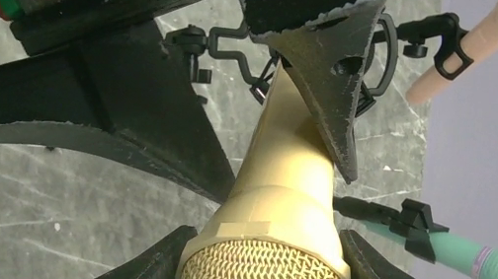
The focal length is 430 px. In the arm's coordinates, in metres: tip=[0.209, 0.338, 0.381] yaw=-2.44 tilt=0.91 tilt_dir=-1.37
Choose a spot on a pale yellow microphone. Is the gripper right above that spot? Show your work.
Pale yellow microphone: pixel (262, 275)
Spot straight below the gripper: (97, 167)
Offset right in the image ≈ -0.025 m (measured in the arm's xy plane; from this camera angle, the point appears right of the landing spot)
Offset up in the image ≈ 0.001 m
Image right, in the arm's axes = (cos(yaw), sin(yaw)) = (cos(-2.44), sin(-2.44)) = (-0.764, -0.645)
Image up, in the arm's axes = (-sin(yaw), cos(yaw)) = (0.645, -0.764)
Move = offset right · image right + offset up · image up = -0.025 · (-0.764, -0.645) + 0.001 · (0.645, -0.764) = (0.020, 0.015) m
New position = tip + move = (0.209, 0.338) + (0.020, 0.015) = (0.229, 0.353) m
Distance to move = √(0.020² + 0.015²) = 0.025 m
Lined up (within 0.02 m)? 0.025 ≥ 0.02, so no
